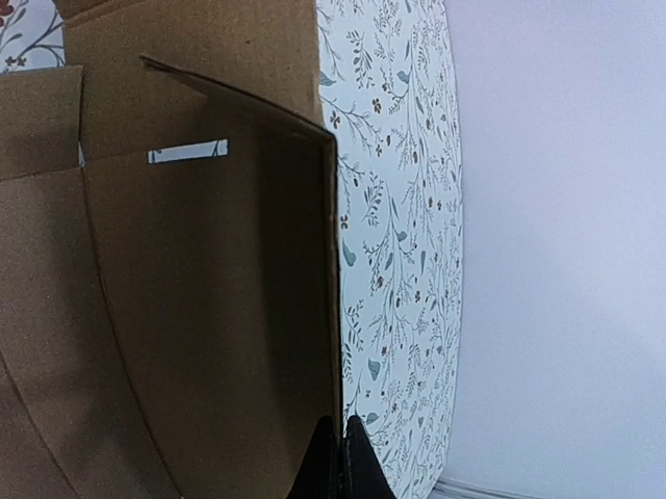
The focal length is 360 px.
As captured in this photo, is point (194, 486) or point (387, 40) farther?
point (387, 40)

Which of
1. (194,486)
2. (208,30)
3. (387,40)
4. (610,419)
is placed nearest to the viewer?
(208,30)

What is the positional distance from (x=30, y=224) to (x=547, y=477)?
0.895 m

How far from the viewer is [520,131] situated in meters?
0.533

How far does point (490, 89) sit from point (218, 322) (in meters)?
0.602

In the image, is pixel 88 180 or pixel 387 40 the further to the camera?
pixel 387 40

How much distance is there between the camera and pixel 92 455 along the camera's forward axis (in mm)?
122

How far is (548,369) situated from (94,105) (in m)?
0.724

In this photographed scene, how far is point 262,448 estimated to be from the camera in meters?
0.147

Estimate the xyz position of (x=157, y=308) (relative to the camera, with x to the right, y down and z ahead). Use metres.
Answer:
(-0.083, 0.029, 0.151)

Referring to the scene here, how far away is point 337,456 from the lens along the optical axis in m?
0.073

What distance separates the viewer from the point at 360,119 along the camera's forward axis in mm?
305

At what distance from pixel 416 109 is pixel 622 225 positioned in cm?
40.0

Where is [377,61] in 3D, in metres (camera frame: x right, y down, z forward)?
(0.044, -0.190, 0.328)

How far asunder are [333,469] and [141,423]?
0.134m

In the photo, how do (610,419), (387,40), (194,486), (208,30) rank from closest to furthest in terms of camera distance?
(208,30), (194,486), (387,40), (610,419)

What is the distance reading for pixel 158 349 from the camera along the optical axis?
152 mm

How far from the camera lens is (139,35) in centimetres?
12.5

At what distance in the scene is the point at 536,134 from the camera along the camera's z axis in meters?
0.518

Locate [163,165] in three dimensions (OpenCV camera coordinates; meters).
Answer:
(-0.077, -0.037, 0.145)

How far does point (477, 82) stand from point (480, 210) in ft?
0.770

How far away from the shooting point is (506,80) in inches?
20.81

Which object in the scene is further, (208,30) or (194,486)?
(194,486)
